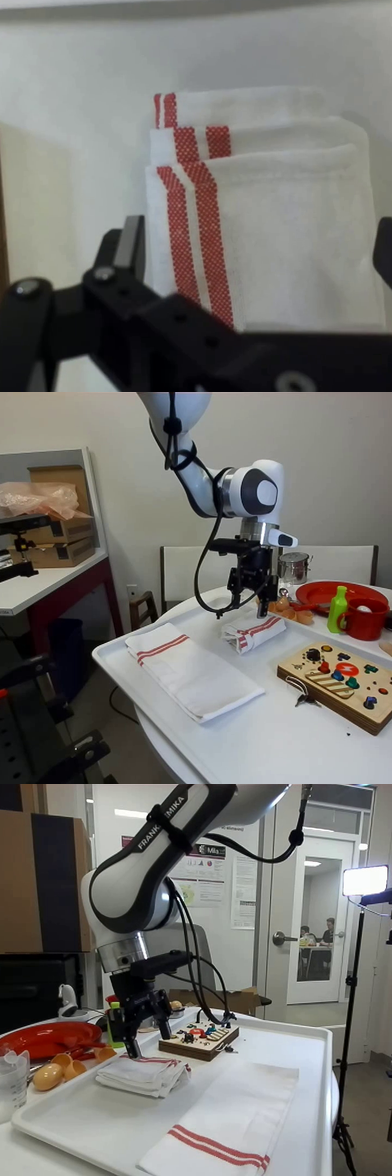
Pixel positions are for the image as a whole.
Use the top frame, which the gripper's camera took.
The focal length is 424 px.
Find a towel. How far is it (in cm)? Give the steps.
Location: (288, 207)
Opposite edges: (147, 210), (374, 209)
Size in pixels = sqrt((374 - 147)**2 + (210 - 209)**2) = 227 px
Physical size ~ 11.0 cm
Depth = focal length * physical size / size in pixels = 424 * 11.0 / 227 = 20.5 cm
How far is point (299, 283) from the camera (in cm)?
20.8
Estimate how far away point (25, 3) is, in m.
0.234
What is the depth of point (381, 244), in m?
0.158
